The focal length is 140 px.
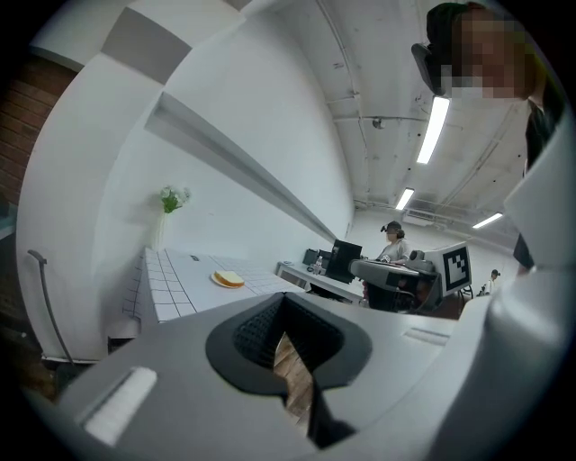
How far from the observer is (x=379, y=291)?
169 millimetres

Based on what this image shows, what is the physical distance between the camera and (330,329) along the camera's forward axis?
0.209 ft

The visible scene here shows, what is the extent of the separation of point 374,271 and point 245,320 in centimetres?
18.3

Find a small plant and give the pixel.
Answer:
(172, 199)

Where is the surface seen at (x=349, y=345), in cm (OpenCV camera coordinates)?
(2.8, 5.2, 4.7)

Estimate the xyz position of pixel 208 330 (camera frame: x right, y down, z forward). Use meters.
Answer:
(-0.041, 0.052, 0.054)

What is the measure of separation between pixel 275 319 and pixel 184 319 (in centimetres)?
6.3

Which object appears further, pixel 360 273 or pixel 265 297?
pixel 360 273

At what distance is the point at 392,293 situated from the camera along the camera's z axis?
0.506 feet

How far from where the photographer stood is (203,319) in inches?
2.48

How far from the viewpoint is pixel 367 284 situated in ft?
0.606

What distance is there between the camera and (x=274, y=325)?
9.1 cm

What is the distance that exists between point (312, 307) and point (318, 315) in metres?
0.010

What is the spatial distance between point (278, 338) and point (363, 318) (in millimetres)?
70

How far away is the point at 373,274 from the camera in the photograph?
0.174 m

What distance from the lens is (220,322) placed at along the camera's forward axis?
0.205 feet

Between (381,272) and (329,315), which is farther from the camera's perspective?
(381,272)

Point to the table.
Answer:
(172, 289)

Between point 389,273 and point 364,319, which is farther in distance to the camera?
point 389,273
